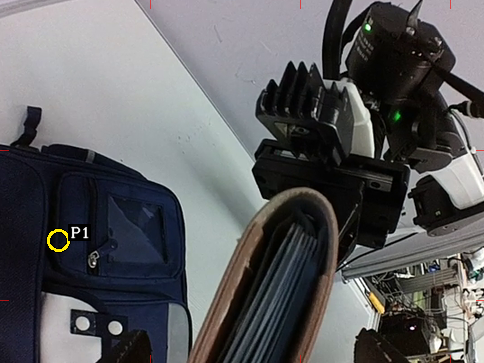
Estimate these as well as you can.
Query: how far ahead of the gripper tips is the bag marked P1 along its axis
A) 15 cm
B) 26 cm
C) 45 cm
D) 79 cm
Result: A) 15 cm
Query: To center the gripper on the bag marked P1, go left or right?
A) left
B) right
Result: A) left
